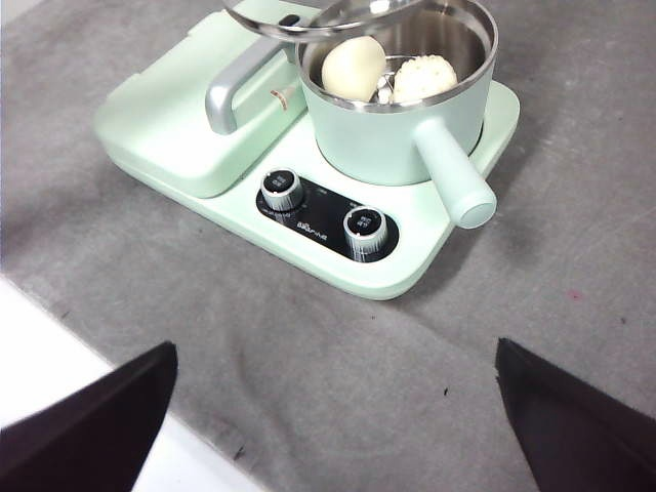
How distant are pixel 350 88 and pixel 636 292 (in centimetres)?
28.3

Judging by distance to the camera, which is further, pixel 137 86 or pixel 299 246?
pixel 137 86

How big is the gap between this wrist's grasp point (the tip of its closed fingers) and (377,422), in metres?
0.242

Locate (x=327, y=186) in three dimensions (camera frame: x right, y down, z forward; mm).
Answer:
(-8, -51, 405)

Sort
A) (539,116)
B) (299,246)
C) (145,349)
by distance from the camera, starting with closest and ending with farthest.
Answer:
(299,246) → (145,349) → (539,116)

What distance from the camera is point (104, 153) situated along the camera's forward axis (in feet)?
1.815

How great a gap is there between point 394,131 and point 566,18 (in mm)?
390

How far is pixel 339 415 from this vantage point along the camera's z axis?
348mm

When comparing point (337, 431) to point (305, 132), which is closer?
point (337, 431)

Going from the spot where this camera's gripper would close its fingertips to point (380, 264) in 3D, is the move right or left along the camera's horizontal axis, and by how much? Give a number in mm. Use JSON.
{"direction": "right", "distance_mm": 33}

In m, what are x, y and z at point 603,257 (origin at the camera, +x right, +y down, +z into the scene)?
(0.224, 0.011, 0.390)

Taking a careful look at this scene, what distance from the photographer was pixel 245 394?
0.366 meters

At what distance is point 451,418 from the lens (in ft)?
1.102

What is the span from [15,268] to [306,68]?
0.359 metres

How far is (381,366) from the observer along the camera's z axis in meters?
0.363

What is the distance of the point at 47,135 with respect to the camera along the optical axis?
0.586m

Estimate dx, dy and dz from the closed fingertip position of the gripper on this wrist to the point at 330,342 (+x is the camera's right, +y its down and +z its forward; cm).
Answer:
(-0.6, 5.1, 25.7)

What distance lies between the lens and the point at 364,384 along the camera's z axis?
0.358 meters

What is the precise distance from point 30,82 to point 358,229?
1.938ft

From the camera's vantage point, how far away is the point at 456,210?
0.296 m

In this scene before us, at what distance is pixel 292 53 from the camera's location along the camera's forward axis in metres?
0.435

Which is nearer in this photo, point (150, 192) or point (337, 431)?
point (337, 431)

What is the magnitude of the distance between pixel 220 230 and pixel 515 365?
390 mm

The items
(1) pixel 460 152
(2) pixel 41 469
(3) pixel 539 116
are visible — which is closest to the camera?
(2) pixel 41 469

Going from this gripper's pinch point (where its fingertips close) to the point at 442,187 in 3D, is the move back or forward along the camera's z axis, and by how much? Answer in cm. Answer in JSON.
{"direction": "forward", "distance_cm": 18.6}

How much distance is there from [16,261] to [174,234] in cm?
16.7

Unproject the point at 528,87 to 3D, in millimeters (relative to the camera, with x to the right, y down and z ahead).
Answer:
(213, -174, 516)
